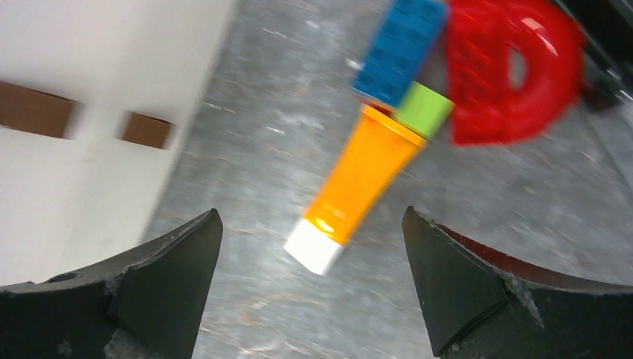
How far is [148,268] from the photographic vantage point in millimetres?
85

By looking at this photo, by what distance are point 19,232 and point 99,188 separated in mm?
48

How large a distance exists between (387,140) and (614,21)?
13.2 cm

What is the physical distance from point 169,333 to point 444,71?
0.21 m

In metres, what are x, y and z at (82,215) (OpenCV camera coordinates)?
(-0.155, 0.023, 0.214)

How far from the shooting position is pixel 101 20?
16.6cm

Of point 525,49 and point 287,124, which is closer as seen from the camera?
point 525,49

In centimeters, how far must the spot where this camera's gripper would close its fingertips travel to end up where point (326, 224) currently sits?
7.3

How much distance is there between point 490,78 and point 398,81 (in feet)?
0.18

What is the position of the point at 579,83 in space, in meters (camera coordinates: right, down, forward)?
(0.157, -0.058, 0.190)

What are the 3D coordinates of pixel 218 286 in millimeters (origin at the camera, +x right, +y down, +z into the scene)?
(-80, 87, 265)

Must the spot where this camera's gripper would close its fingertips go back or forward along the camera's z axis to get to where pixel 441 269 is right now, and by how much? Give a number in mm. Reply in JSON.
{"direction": "back", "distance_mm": 44}

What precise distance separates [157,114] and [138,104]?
0.067 feet

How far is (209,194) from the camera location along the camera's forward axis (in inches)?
10.51

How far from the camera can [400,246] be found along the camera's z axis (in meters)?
0.23

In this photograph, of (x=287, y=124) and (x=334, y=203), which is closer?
(x=334, y=203)

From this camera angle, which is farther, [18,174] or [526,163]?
[526,163]

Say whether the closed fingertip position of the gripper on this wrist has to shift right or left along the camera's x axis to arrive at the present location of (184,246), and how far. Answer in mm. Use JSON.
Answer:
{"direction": "left", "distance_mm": 42}

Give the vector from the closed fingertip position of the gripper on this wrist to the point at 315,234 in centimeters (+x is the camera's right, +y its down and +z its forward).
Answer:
(0.2, 2.1, 7.5)

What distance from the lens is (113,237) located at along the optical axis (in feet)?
0.83

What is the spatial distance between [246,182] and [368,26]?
5.83 inches

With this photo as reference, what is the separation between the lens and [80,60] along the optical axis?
165mm

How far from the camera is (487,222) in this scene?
21.2 cm

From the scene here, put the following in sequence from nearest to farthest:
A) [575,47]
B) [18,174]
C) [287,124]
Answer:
1. [18,174]
2. [575,47]
3. [287,124]

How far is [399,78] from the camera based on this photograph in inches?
7.47

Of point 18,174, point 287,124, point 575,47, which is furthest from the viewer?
point 287,124

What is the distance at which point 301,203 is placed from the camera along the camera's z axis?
9.67 inches
